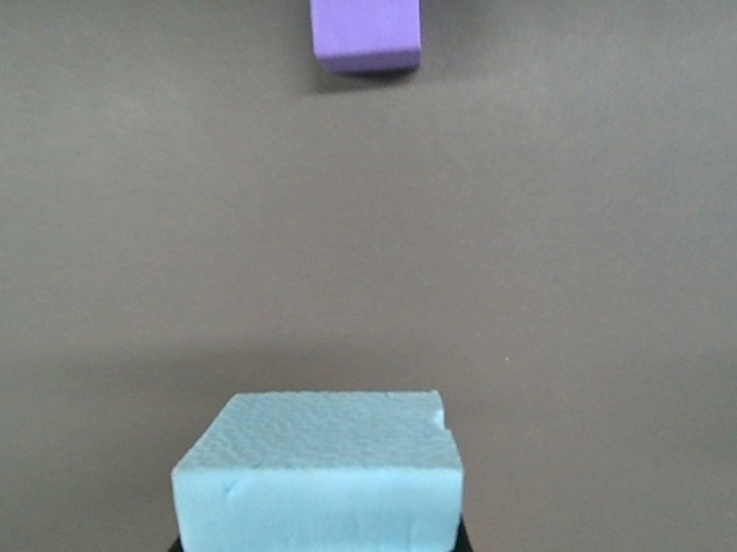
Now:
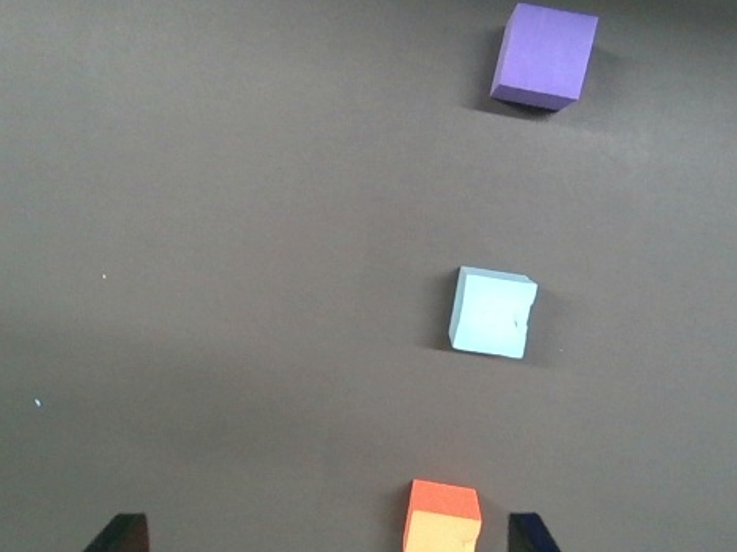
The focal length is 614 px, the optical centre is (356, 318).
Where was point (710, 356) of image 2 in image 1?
[698, 321]
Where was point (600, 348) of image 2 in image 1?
[555, 345]
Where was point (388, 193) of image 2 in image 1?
[245, 224]
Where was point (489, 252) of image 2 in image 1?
[383, 263]
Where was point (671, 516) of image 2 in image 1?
[701, 526]
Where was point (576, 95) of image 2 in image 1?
[416, 41]
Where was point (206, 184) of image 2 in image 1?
[39, 267]
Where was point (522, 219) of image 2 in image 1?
[414, 211]
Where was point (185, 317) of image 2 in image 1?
[65, 423]
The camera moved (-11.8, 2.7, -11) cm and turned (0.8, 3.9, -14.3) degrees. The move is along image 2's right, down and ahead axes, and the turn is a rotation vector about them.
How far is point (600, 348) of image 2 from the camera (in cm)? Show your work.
Same point in image 1: (555, 345)
Lens distortion: small
Without the rotation = (555, 345) rotated by (-0.8, -3.9, 14.3) degrees = (497, 395)
Disparity in x = 497 − 600 = -103 px
Pixels from centre = 497 − 356 = 141 px
Depth = (focal length × move right − pixels from centre × move ahead) / disparity = (614 × (-11.8) − 141 × (-11)) / (-103) = (-7245.2 − (-1551)) / (-103) = -5694.2 / (-103) = 55.3 cm
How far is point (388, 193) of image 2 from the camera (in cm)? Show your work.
Same point in image 1: (245, 224)
Lens distortion: small
Without the rotation = (245, 224) rotated by (-0.8, -3.9, 14.3) degrees = (228, 202)
Disparity in x = 228 − 388 = -160 px
Pixels from centre = 228 − 356 = -128 px
Depth = (focal length × move right − pixels from centre × move ahead) / disparity = (614 × (-11.8) − (-128) × (-11)) / (-160) = (-7245.2 − 1408) / (-160) = -8653.2 / (-160) = 54.1 cm
